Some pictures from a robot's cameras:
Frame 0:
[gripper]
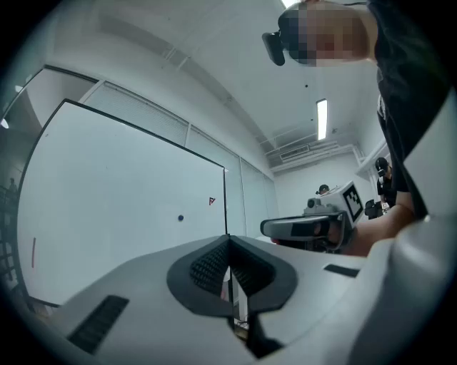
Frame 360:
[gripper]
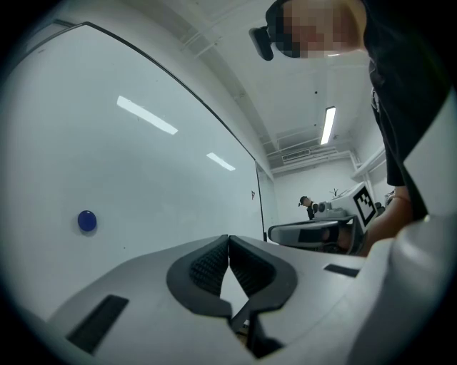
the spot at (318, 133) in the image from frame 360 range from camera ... 2.66 meters.
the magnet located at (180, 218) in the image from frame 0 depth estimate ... 0.55 meters.
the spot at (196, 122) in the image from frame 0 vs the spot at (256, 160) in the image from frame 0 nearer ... The spot at (196, 122) in the image from frame 0.
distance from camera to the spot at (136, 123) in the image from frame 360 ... 0.17 meters.
